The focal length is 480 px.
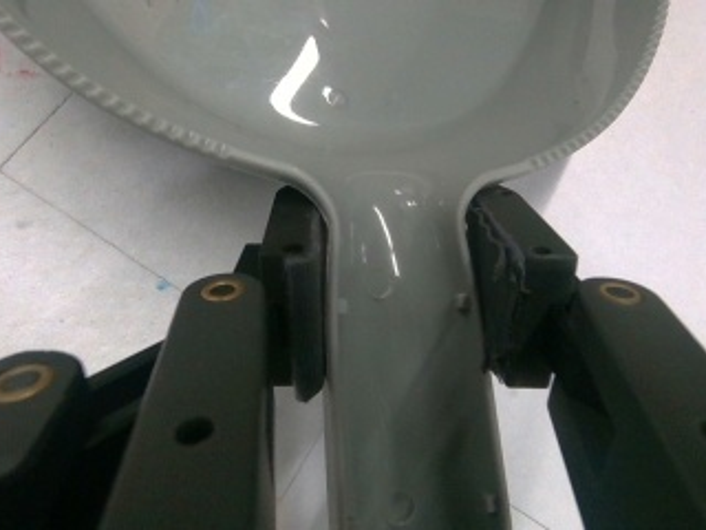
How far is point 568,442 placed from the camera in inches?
3.03

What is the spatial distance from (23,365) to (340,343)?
0.157 ft

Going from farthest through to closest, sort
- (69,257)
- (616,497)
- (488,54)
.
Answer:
1. (488,54)
2. (69,257)
3. (616,497)

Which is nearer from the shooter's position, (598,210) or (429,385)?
(429,385)

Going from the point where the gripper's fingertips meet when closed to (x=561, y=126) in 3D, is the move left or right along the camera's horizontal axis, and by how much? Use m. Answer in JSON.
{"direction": "right", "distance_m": 0.042}

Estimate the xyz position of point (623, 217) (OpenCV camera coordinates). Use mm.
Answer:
(85, -15, 147)

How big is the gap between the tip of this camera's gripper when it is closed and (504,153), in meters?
0.035

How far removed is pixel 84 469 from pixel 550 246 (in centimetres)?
7.6

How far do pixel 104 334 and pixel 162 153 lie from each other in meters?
0.044

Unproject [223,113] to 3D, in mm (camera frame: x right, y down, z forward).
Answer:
(-29, -34, 110)

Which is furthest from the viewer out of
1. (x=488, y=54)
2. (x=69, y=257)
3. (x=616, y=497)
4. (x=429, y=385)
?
(x=488, y=54)

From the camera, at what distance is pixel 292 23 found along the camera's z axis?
118mm

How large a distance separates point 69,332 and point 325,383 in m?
0.058

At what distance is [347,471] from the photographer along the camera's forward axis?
0.081 meters

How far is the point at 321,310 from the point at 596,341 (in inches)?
1.72

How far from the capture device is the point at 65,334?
0.340 feet

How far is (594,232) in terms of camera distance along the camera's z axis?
0.471ft

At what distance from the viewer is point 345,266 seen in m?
0.092

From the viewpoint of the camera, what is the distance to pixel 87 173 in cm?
11.0

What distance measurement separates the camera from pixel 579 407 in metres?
0.074

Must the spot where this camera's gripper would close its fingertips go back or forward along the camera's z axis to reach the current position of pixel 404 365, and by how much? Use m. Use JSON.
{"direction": "back", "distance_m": 0.022}

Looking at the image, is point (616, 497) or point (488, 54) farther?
point (488, 54)

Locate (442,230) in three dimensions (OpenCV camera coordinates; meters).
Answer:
(0.018, -0.007, 0.096)

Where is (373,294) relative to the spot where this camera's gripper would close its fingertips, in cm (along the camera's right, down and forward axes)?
(-0.3, 1.0, -1.8)

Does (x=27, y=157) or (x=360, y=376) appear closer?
(x=360, y=376)

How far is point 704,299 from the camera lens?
151 millimetres
